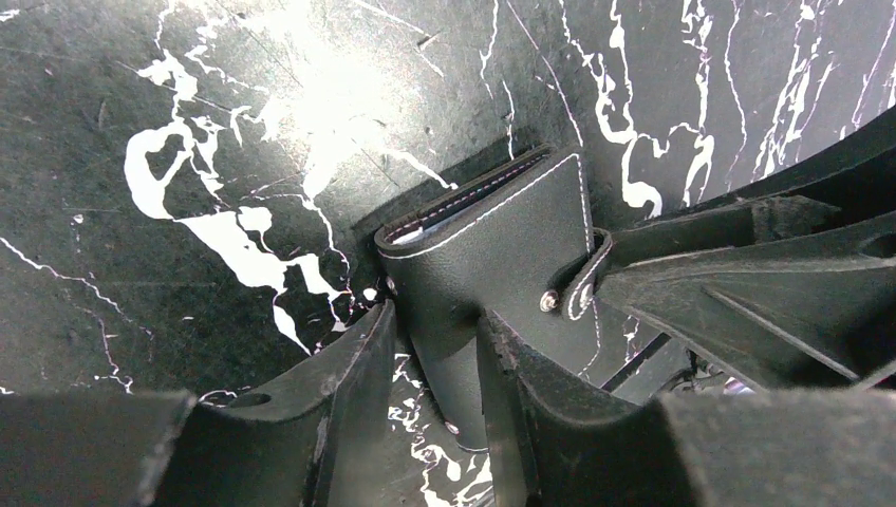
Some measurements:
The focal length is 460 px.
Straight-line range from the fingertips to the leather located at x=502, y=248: 0.031 m.
